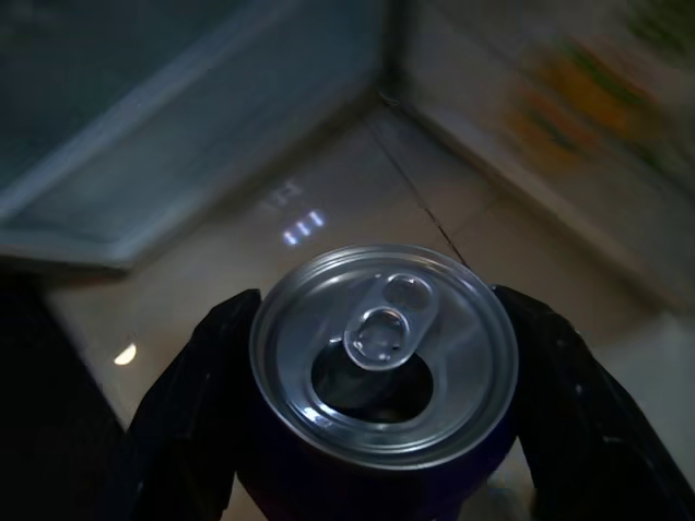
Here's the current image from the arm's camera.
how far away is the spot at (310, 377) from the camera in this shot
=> About 8.0 cm
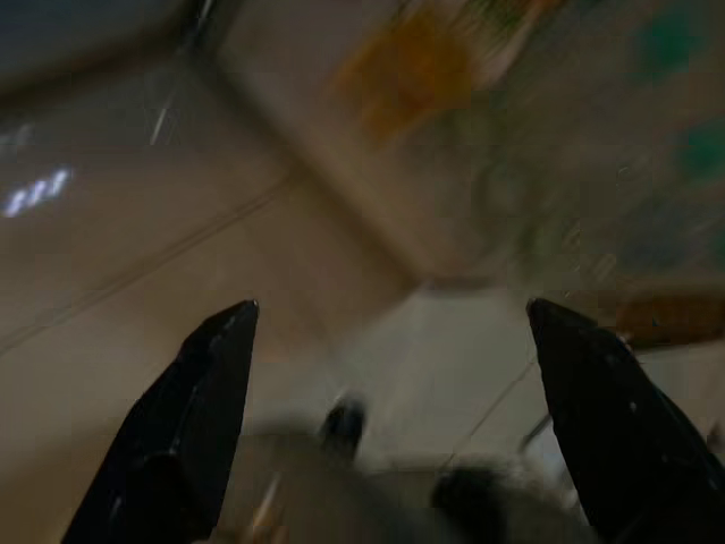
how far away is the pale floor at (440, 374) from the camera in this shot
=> About 87.0 cm
